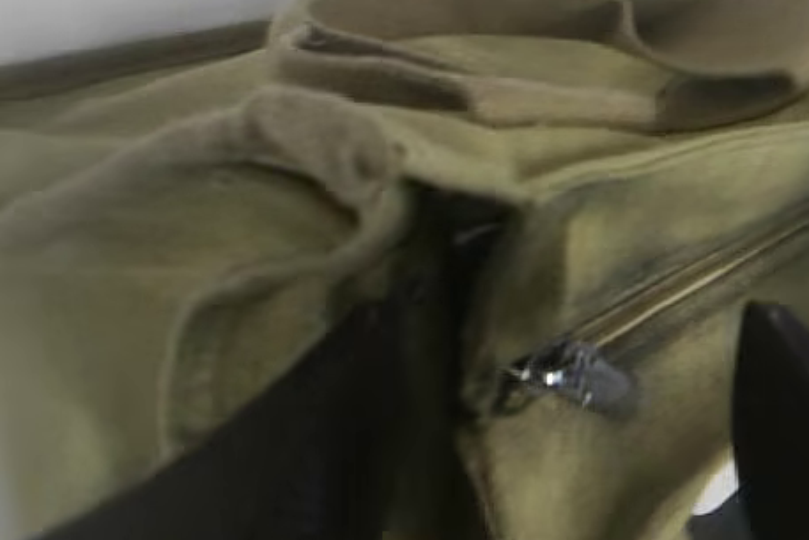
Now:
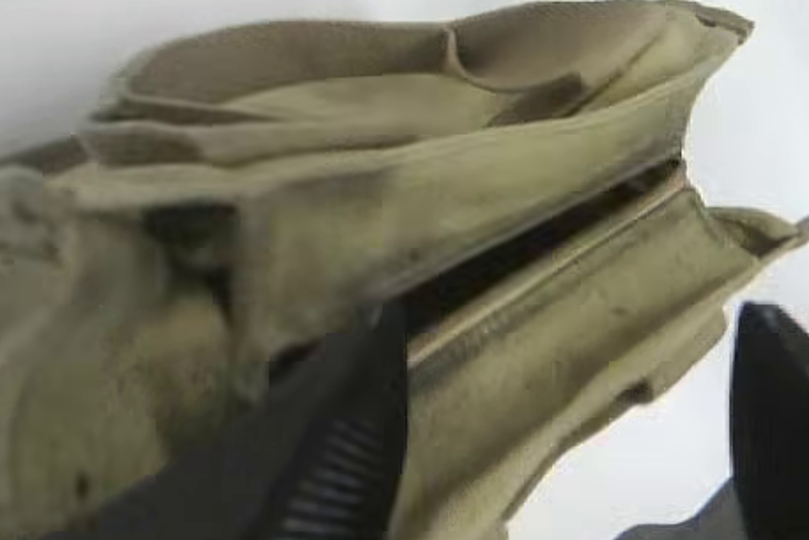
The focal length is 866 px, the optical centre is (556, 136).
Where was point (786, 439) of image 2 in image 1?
on the gripper
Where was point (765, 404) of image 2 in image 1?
on the gripper
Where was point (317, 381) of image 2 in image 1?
on the gripper
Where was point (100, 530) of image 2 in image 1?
on the gripper
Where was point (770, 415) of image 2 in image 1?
on the gripper
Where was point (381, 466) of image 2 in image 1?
on the gripper
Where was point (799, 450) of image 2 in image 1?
on the gripper
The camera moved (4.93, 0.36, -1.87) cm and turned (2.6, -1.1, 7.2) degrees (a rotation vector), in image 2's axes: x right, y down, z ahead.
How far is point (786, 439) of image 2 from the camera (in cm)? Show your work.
Same point in image 1: it moves with the camera, so can't triangulate
Estimated depth ≈ 9.6 cm
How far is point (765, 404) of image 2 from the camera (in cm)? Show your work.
Same point in image 1: it moves with the camera, so can't triangulate
Estimated depth ≈ 10.4 cm
